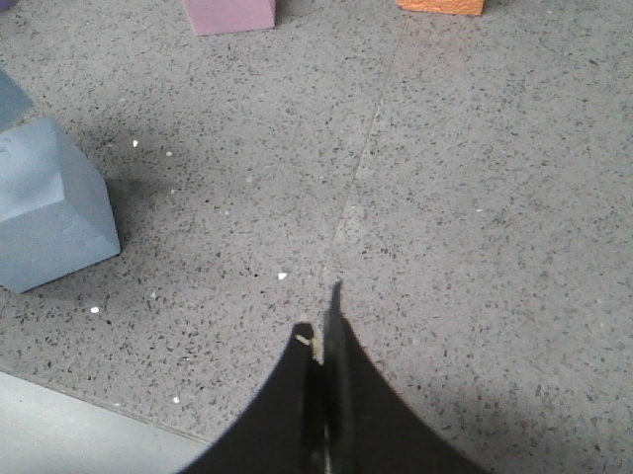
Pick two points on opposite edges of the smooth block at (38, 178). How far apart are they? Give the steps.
Actual size: about 8.1 cm
Opposite edges: (26, 126), (62, 274)
Size in the image = sqrt((62 - 26)^2 + (274 - 126)^2) = 152 px
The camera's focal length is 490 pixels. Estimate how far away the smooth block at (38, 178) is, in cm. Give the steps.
Depth = focal length * actual size / size in the image = 490 * 8.1 / 152 = 26.1 cm
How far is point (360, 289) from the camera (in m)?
0.252
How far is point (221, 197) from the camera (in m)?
0.290
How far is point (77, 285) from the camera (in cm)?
27.3
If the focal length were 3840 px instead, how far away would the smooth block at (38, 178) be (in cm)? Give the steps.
Depth = focal length * actual size / size in the image = 3840 * 8.1 / 152 = 204.6 cm
